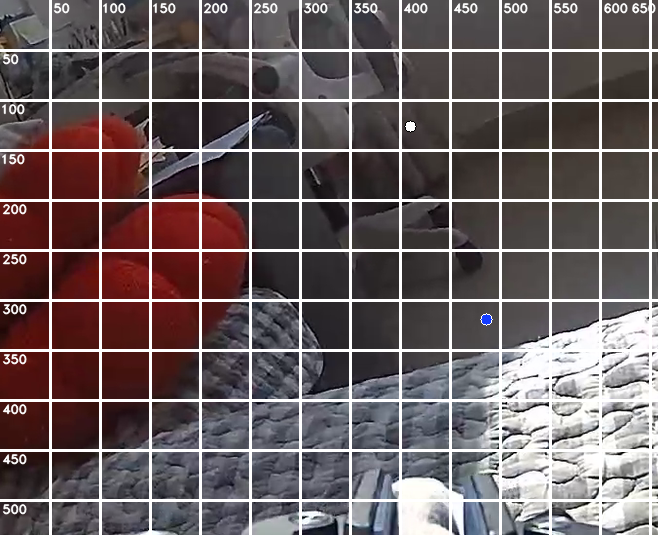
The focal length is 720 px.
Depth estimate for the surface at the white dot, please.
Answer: The distance from the camera to the surface at the white dot is 204 centimeters.
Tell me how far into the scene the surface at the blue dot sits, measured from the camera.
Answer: In camera coordinates, the surface at the blue dot has a depth of 130 centimeters.
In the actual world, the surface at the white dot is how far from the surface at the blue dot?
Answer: The segment joining the surface at the white dot and the surface at the blue dot has a length of 89 centimeters.
